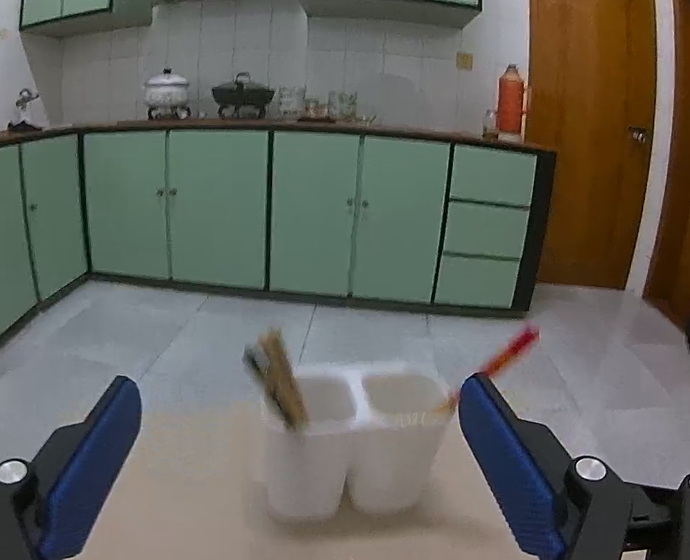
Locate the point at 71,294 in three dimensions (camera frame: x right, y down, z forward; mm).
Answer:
(-1286, 82, 1806)

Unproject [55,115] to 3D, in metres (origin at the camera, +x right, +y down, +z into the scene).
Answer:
(-1.720, -0.980, 2.110)

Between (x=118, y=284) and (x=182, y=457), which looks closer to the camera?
(x=182, y=457)

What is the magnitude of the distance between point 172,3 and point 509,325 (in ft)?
7.888

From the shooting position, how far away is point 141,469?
0.378m

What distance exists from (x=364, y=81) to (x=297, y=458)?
6.961ft

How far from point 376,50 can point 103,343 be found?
6.103 feet

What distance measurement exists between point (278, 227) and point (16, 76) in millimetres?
1694

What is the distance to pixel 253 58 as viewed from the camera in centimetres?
206.9

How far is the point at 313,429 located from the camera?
1.001ft

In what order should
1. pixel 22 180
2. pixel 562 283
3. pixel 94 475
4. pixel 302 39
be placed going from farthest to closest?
pixel 562 283, pixel 302 39, pixel 22 180, pixel 94 475

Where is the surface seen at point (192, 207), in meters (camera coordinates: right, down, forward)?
(-0.663, -0.314, 1.832)

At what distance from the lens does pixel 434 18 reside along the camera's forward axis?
1831mm

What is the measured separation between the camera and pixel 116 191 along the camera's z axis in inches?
71.60

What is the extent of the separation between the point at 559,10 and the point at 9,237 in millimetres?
2846

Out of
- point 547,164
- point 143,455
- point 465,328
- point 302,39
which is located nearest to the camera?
point 143,455

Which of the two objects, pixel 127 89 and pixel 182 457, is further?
pixel 127 89

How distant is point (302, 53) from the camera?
205.1 cm

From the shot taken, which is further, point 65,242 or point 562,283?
point 562,283

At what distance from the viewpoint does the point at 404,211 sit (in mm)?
1789

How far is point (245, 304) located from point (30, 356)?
949 millimetres

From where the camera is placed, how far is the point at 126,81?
6.938 feet

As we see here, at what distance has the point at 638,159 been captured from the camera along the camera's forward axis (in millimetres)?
2139
